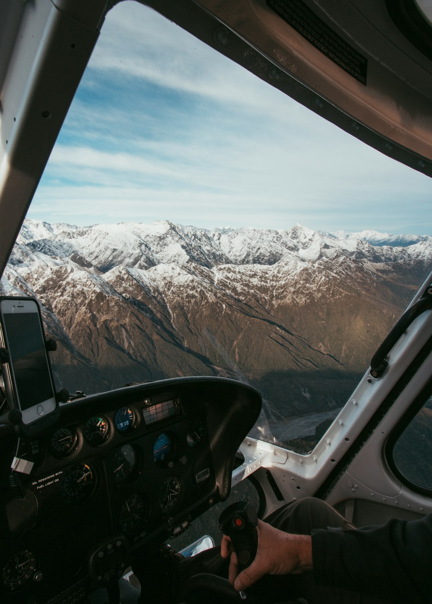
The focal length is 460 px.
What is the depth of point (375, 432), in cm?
124.8
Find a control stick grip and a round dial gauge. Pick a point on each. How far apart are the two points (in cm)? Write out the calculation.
Control stick grip: at (241, 530), depth ≈ 74.9 cm
Round dial gauge: at (79, 483), depth ≈ 94.1 cm
Gap across the image ≈ 32.2 cm
Depth gap = 94.1 − 74.9 = 19.2 cm
Total distance = √(gap across the image² + depth gap²) = √(32.2² + 19.2²) = 37.5 cm
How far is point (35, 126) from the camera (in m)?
0.651
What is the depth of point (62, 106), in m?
0.647
